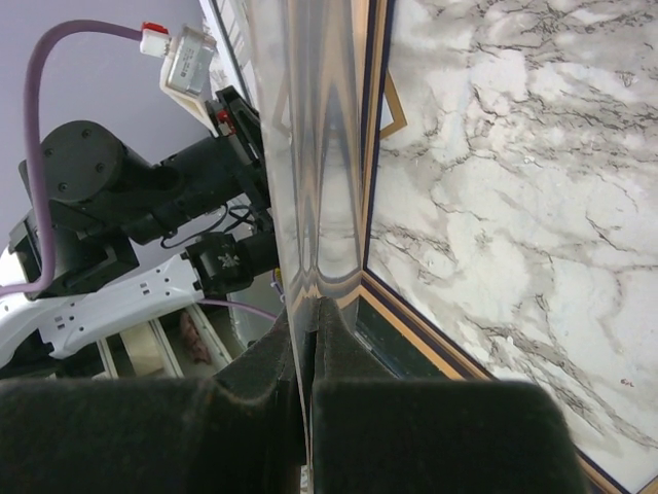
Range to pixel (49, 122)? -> 62.5cm
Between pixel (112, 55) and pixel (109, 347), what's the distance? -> 247.9cm
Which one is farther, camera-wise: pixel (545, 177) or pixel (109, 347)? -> Pixel (109, 347)
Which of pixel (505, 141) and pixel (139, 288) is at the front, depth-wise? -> Pixel (505, 141)
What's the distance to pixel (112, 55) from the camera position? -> 62.4cm
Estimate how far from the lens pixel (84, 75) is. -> 61.8cm
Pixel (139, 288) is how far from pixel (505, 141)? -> 47.1cm
